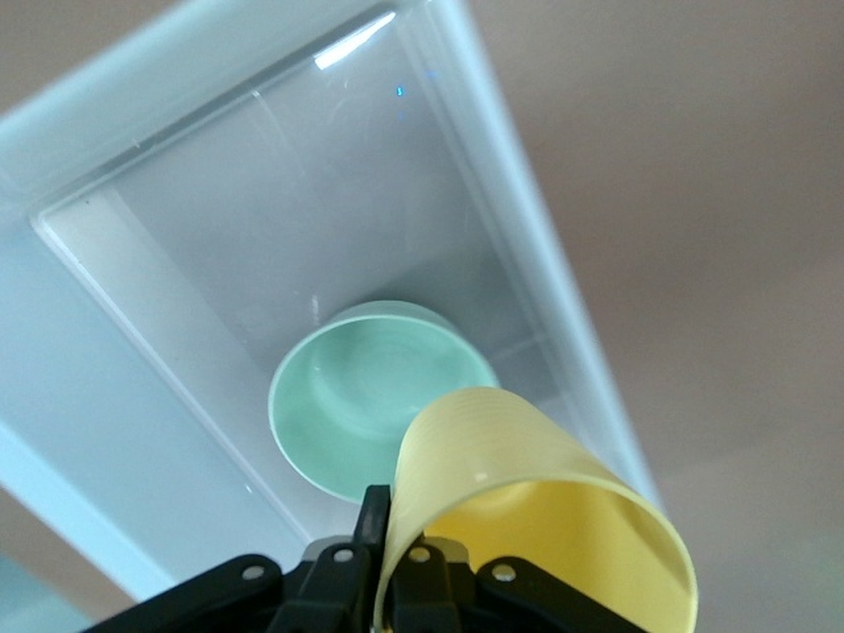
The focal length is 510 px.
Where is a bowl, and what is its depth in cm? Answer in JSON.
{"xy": [358, 409], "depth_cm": 31.8}
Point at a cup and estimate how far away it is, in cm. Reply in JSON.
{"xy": [554, 526], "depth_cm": 18.8}
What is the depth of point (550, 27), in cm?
23.3
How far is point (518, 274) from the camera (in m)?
0.287
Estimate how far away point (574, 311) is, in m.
0.300
